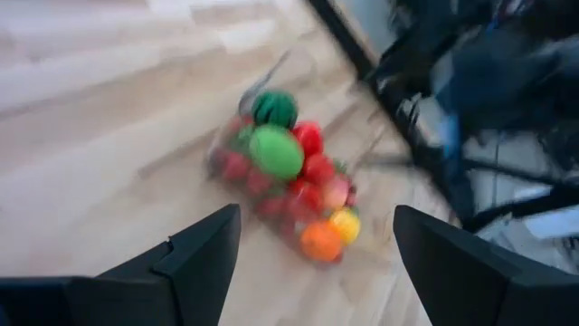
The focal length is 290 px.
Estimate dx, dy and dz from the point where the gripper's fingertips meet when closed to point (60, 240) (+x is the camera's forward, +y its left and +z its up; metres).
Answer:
(0.123, 0.196, -0.041)

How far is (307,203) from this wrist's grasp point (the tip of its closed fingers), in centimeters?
24.7

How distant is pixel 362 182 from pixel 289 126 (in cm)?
21.3

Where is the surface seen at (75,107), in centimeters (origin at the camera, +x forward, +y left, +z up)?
(27.7, 20.7, 5.6)

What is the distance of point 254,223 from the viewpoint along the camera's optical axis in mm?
354

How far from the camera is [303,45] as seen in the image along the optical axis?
1.930 ft

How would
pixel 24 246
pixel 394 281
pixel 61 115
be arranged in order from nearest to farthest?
pixel 24 246 < pixel 61 115 < pixel 394 281

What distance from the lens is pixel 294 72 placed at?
53.1 centimetres

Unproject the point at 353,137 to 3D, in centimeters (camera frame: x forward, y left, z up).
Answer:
(57.4, -12.0, 5.6)

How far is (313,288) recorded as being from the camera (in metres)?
0.372

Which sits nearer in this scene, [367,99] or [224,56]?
[224,56]

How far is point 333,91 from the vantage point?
59.2cm

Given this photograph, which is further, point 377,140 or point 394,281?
point 377,140

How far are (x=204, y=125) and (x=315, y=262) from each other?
0.751 feet

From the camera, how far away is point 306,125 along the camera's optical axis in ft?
1.333

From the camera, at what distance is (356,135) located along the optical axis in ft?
1.911

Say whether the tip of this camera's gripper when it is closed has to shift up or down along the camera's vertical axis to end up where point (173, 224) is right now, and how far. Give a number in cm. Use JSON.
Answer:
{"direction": "down", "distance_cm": 4.0}

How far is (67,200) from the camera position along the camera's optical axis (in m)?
0.246

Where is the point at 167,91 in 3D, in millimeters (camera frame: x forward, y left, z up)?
(348, 148, 88)

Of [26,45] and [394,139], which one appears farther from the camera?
[394,139]

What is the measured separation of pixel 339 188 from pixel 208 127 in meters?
0.195

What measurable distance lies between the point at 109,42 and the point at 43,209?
19.6 centimetres

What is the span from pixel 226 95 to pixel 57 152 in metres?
0.208

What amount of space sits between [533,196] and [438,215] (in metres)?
0.187

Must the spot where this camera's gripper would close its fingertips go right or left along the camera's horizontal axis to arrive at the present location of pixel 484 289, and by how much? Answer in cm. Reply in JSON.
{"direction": "right", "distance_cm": 3.2}

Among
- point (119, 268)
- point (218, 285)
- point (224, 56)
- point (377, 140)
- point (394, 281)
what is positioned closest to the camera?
point (119, 268)

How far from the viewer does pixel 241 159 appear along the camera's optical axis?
13.59 inches
